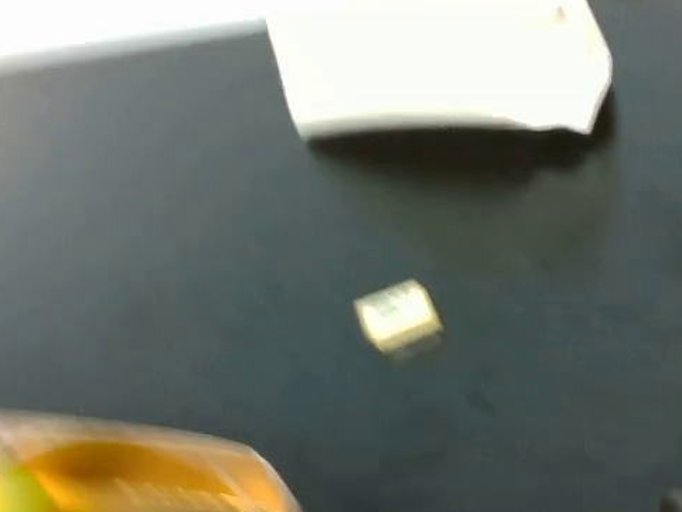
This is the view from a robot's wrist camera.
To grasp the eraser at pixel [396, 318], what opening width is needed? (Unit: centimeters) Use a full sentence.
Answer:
The span of the eraser at pixel [396, 318] from edge to edge is 3.8 cm.
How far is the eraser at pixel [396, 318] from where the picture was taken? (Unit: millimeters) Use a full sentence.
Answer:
The eraser at pixel [396, 318] lies at roughly 436 mm from the camera.
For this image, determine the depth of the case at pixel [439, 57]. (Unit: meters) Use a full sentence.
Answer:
The camera sees the case at pixel [439, 57] at a depth of 0.529 m.
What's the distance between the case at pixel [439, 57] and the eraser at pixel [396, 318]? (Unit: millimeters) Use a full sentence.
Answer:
A string stretched from the case at pixel [439, 57] to the eraser at pixel [396, 318] would measure 189 mm.
